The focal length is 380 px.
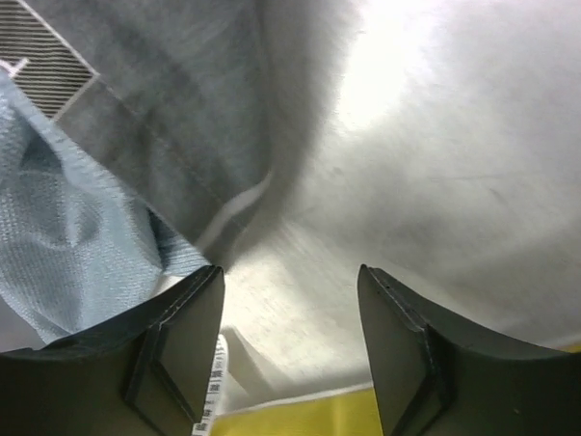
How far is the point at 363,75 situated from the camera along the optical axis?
5.22 inches

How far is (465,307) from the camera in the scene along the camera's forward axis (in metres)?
0.151

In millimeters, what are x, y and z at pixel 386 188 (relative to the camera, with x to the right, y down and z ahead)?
(37, -11, 146)

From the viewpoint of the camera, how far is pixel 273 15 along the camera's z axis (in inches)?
5.45

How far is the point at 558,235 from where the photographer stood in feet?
0.407

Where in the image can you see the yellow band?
[303,426]

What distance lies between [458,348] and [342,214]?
99 millimetres

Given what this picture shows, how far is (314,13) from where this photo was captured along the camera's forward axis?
13.1 cm

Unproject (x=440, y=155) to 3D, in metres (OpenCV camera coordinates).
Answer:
(0.052, -0.022, 0.132)

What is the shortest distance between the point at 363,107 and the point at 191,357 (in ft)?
0.331

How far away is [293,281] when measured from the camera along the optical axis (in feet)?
0.628

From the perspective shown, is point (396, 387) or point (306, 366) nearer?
point (396, 387)

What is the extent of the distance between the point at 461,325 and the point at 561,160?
0.224 feet

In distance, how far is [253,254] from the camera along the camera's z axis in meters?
0.197

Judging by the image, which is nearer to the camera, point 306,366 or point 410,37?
point 410,37

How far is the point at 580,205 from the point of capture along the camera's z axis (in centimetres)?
11.7

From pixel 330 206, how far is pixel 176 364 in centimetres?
9.2
